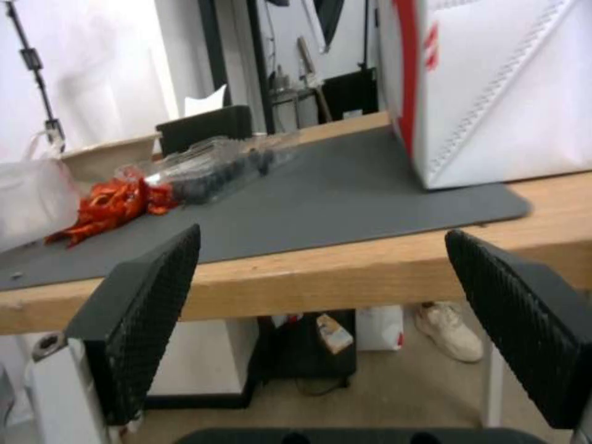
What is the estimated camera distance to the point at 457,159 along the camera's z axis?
224 mm

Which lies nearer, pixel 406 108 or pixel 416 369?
pixel 406 108

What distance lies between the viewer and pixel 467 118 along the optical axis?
0.214m

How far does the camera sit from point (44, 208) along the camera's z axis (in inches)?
11.72

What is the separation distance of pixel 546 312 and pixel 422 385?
3.675 ft

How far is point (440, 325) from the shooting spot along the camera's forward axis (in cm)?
117.8

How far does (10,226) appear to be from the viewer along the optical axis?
29.4 cm

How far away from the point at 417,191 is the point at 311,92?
7.748ft

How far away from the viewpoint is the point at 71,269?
26.5 cm

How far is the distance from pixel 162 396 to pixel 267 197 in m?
1.166

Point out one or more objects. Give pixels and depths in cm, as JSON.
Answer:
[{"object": "mat", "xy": [320, 197], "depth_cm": 28.2}, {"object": "bag", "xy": [493, 86], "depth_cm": 20.4}]

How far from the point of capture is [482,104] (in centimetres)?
20.9

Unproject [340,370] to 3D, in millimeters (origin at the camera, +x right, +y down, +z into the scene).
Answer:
(154, 409, 1102)

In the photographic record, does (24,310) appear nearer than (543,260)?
No

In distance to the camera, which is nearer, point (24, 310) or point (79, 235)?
point (24, 310)

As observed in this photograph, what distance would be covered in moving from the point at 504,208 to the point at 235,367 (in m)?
1.098

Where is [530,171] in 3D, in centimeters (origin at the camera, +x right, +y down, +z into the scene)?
(16.6, -2.7, 21.3)

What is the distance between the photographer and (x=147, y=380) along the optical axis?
0.281 ft
